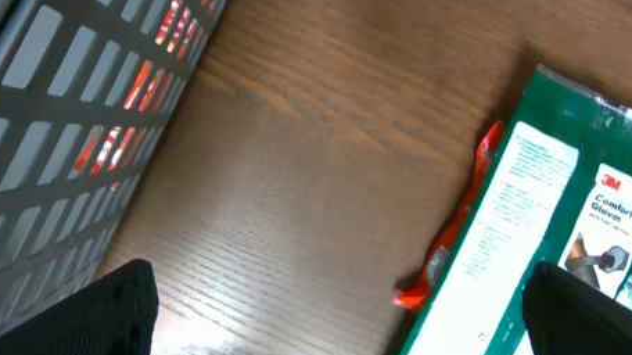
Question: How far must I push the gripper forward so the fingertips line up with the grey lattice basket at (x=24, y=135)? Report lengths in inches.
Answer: Along where the gripper points, the separation between its tips and the grey lattice basket at (x=24, y=135) is 2.4 in.

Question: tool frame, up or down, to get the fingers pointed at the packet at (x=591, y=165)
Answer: In the gripper's frame, the vertical direction toward the packet at (x=591, y=165) is down.

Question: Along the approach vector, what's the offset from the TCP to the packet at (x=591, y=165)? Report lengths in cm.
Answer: In the gripper's forward direction, the gap from the tips to the packet at (x=591, y=165) measures 21.3 cm.

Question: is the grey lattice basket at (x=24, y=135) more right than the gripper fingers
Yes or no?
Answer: no

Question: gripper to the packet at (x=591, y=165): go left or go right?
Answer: To reach the packet at (x=591, y=165), the hand has to go right.

